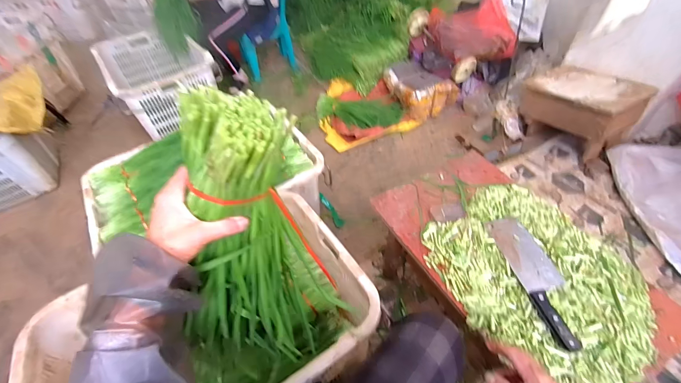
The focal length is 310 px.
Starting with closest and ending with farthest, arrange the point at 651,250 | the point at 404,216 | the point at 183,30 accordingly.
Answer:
the point at 404,216, the point at 651,250, the point at 183,30

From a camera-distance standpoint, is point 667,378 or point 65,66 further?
point 65,66

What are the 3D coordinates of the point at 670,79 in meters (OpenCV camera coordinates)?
(1.461, -0.498, 1.361)

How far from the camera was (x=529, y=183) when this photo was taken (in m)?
1.31

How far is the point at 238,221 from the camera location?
14.54 inches

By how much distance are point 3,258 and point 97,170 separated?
2.273ft

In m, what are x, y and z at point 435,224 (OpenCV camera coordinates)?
(0.236, 0.082, 0.761)

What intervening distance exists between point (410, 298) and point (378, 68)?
4.795 feet

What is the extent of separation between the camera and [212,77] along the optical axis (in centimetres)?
162.6

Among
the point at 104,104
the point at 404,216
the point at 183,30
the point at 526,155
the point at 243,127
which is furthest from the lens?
the point at 104,104

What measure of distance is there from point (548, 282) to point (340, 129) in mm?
1267

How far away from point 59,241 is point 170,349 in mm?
1381

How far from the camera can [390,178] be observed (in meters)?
1.49

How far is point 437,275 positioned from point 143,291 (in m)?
0.56

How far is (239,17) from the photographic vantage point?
186.5 centimetres

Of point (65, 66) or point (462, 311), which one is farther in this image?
point (65, 66)

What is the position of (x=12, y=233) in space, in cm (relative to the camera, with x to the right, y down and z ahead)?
(-137.2, 17.5, 128.8)

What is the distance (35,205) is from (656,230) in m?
2.54

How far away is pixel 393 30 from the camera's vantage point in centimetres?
205.1

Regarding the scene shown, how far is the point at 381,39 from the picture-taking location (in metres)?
2.08

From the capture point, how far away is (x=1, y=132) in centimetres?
122.9

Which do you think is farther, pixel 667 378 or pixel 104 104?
pixel 104 104

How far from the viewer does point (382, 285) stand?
3.392 feet
